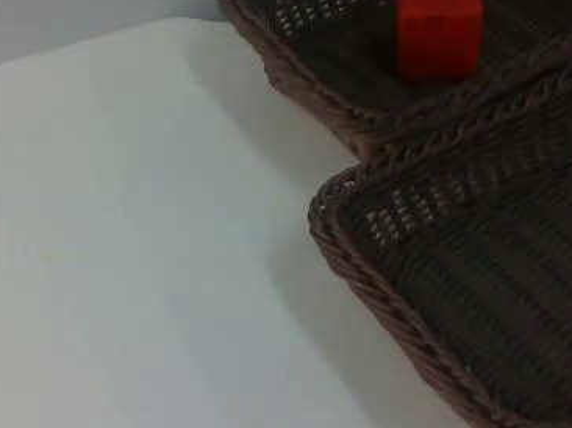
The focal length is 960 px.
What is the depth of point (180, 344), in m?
0.53
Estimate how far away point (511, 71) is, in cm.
54.6
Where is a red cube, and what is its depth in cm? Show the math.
Pixel: (441, 21)
Opposite edges: (397, 25), (482, 22)
Size in the image = √((482 − 397)² + (25 − 22)²) = 85 px
Real size ≈ 5.1 cm
Distance from the camera = focal length × real size ÷ size in the image = 960 × 5.1 ÷ 85 = 57.6 cm
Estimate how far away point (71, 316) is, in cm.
54.6
